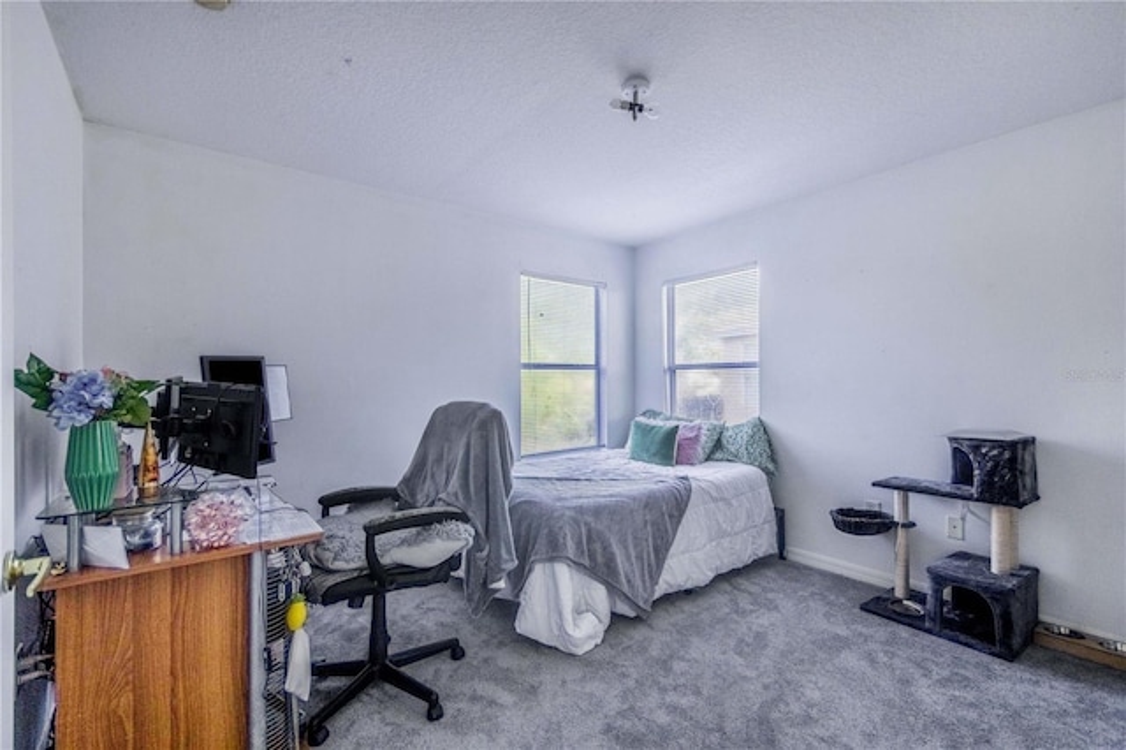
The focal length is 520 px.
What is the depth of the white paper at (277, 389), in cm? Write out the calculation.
Endpoints: (275, 364), (281, 421)
Real size: about 31.2 cm
Size in the image = sqrt((281 - 275)^2 + (421 - 364)^2) = 57 px
Distance from the camera = focal length * real size / size in the image = 520 * 31.2 / 57 = 284.6 cm
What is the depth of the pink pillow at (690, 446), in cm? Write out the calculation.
Endpoints: (690, 422), (687, 465)
Real size: about 31.3 cm
Size in the image = sqrt((690 - 687)^2 + (465 - 422)^2) = 43 px
Distance from the camera = focal length * real size / size in the image = 520 * 31.3 / 43 = 378.5 cm
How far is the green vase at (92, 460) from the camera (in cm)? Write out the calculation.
Endpoints: (92, 421), (92, 511)
Real size: about 23.9 cm
Size in the image = 511 - 421 = 90 px
Distance from the camera = focal length * real size / size in the image = 520 * 23.9 / 90 = 138.1 cm
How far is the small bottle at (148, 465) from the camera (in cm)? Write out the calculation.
Endpoints: (148, 424), (148, 497)
Real size: about 23.3 cm
Size in the image = 497 - 424 = 73 px
Distance from the camera = focal length * real size / size in the image = 520 * 23.3 / 73 = 166.0 cm
